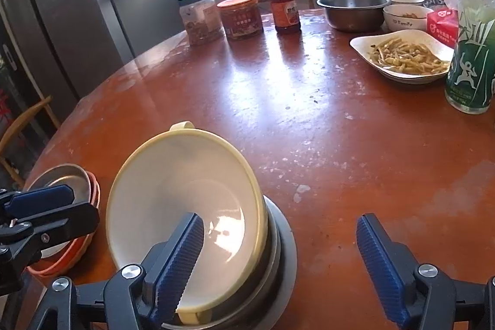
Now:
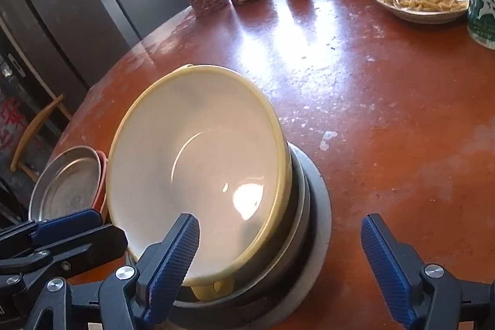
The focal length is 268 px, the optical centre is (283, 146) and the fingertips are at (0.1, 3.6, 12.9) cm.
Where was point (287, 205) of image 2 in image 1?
[263, 250]
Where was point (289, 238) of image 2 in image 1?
[264, 278]
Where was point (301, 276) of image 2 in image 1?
[269, 311]
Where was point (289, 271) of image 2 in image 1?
[260, 306]
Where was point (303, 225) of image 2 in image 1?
[275, 269]
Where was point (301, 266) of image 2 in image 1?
[269, 304]
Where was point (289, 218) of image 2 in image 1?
[264, 262]
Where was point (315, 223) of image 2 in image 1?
[283, 268]
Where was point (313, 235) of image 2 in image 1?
[280, 279]
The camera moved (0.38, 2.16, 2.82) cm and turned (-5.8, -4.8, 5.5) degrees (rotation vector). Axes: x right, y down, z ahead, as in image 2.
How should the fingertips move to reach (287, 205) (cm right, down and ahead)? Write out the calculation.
In image 1: (263, 250)
Lens distortion: too large to triangulate
Estimated depth ≈ 12.1 cm
Right of the camera = (x − centre x) × depth / focal length = (287 − 283) × 12.1 / 268 = 0.2 cm
Down from the camera = (y − centre y) × depth / focal length = (205 − 146) × 12.1 / 268 = 2.7 cm
From the fingertips = (right, down, depth) − fingertips = (0.2, 2.7, 12.1) − (0.1, 3.6, 12.9) = (0.1, -0.9, -0.8) cm
Would the fingertips close on that exact spot? maybe
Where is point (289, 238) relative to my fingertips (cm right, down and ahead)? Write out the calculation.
In image 1: (264, 278)
Lens distortion: too large to triangulate
Estimated depth ≈ 11.6 cm
Right of the camera = (x − centre x) × depth / focal length = (289 − 283) × 11.6 / 268 = 0.3 cm
Down from the camera = (y − centre y) × depth / focal length = (238 − 146) × 11.6 / 268 = 4.0 cm
From the fingertips = (right, down, depth) − fingertips = (0.3, 4.0, 11.6) − (0.1, 3.6, 12.9) = (0.2, 0.4, -1.3) cm
Would the fingertips close on that exact spot? yes
